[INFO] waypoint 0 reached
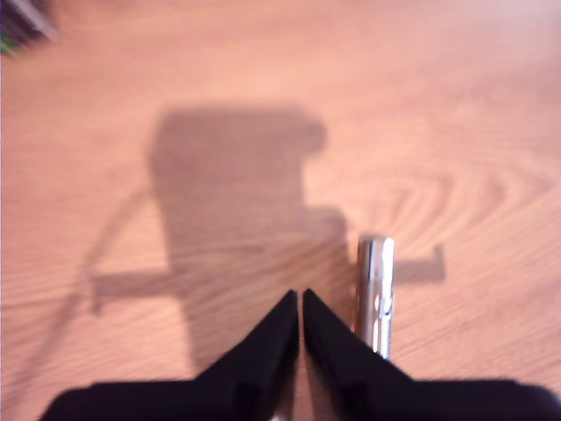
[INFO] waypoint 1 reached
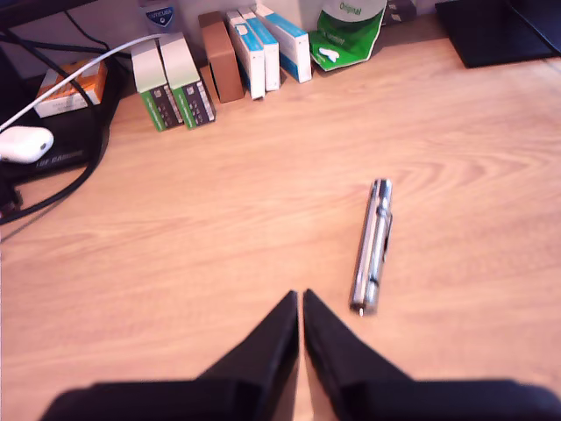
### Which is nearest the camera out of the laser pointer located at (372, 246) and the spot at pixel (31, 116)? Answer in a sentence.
It's the laser pointer located at (372, 246).

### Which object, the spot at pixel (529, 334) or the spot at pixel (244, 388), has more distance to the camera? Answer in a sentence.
I'd go with the spot at pixel (529, 334).

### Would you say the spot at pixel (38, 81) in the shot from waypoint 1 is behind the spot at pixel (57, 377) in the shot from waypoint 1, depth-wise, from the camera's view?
Yes

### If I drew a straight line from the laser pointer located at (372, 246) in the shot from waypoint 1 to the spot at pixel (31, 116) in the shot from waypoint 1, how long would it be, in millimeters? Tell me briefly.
Looks like 433 millimeters.

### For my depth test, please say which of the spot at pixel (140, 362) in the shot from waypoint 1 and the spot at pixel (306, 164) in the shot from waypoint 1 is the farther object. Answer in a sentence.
The spot at pixel (306, 164) in the shot from waypoint 1 is the farther one.

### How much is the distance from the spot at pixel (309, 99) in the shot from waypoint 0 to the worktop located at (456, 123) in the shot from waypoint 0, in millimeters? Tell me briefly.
Somewhere around 87 millimeters.

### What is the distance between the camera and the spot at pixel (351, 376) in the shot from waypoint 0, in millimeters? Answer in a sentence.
The depth is 79 millimeters.

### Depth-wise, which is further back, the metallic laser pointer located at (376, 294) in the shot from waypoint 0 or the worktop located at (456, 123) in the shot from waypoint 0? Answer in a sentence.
The worktop is the more distant one.

